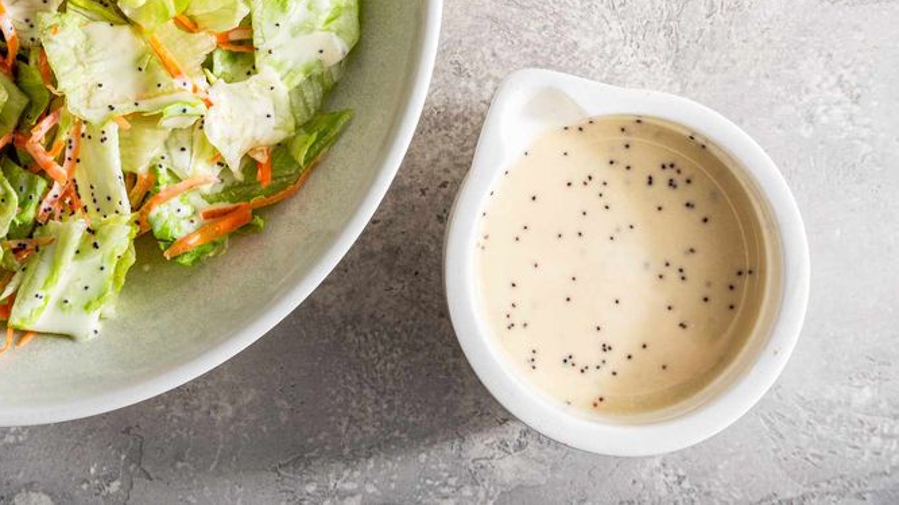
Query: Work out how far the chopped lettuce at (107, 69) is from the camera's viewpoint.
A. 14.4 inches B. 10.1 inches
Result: A
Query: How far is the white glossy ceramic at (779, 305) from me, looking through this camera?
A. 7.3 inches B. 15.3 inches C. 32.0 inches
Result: B
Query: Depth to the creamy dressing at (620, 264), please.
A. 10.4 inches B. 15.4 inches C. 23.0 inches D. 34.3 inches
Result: B
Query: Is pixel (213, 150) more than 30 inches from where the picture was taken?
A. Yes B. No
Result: B
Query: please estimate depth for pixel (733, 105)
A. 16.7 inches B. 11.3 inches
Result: A
